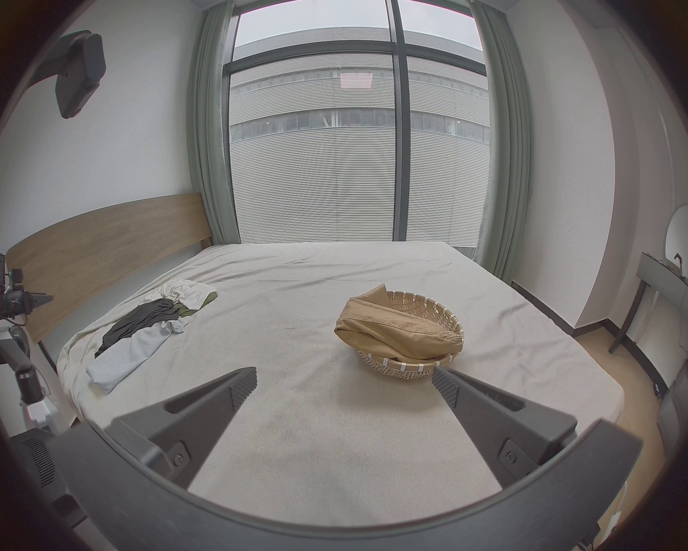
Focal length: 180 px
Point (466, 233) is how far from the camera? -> 1351 millimeters
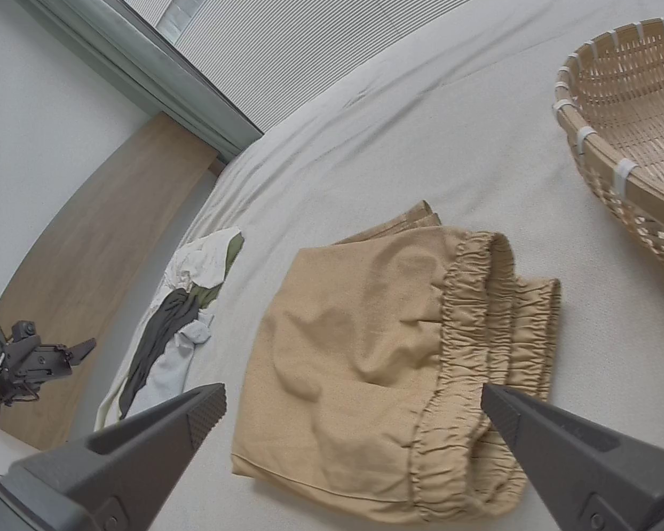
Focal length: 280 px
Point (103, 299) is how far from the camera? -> 837 millimeters
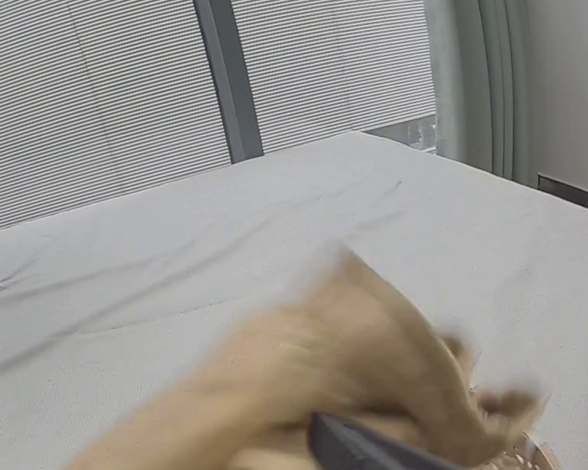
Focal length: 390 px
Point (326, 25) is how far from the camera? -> 1191 millimeters
